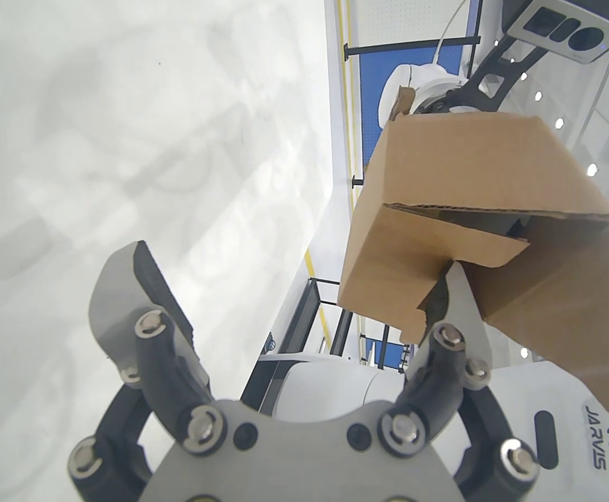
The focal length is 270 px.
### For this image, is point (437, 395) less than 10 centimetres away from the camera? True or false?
true

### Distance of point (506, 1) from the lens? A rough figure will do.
15 centimetres

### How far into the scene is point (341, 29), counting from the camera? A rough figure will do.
233 centimetres

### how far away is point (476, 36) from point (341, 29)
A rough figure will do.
114 centimetres

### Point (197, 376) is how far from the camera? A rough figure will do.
7 centimetres

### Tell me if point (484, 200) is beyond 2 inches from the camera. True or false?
true

